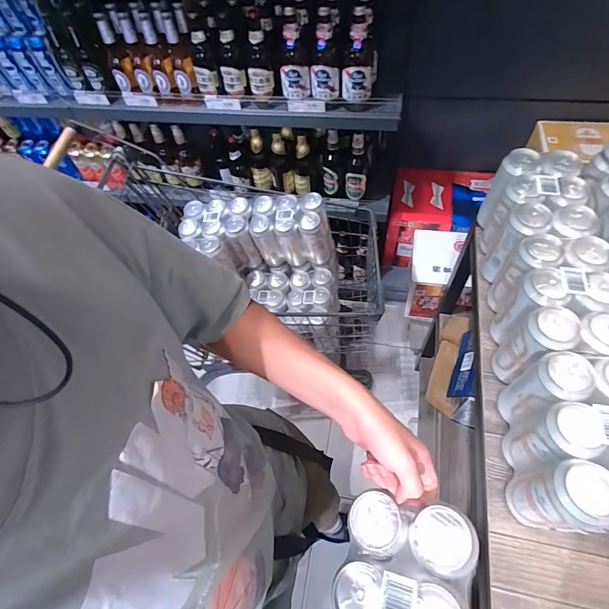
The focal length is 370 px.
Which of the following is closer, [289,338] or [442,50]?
[289,338]

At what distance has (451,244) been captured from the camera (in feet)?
4.68

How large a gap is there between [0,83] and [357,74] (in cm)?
108.7

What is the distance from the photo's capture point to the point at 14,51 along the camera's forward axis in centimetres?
109.0

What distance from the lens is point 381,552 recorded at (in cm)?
37.7

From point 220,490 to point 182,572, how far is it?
0.07 m

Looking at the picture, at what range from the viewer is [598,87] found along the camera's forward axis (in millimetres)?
1189

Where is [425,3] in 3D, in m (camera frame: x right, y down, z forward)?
(0.341, -0.848, 1.036)

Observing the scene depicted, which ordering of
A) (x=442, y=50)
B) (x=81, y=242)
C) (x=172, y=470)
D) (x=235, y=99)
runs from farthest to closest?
(x=442, y=50) > (x=235, y=99) > (x=172, y=470) > (x=81, y=242)

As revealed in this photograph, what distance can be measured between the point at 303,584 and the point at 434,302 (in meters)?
1.08

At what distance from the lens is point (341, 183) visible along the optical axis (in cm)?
129.5

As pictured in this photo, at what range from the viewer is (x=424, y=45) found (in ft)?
3.92

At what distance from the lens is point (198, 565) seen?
29.1 cm

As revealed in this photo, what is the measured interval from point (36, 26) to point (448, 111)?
1.37 metres

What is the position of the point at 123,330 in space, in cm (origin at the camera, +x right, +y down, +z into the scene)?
(-12.4, 1.8, 26.0)

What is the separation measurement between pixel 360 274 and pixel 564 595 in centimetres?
116.8

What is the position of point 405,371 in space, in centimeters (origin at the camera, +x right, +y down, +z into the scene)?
(42.6, 28.4, 157.6)

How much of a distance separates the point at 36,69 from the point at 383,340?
153.7 cm

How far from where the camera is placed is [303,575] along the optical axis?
1275mm

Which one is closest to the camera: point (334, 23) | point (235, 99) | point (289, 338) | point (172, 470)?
point (172, 470)

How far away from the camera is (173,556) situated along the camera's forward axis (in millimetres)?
269

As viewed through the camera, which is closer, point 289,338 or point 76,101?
point 289,338
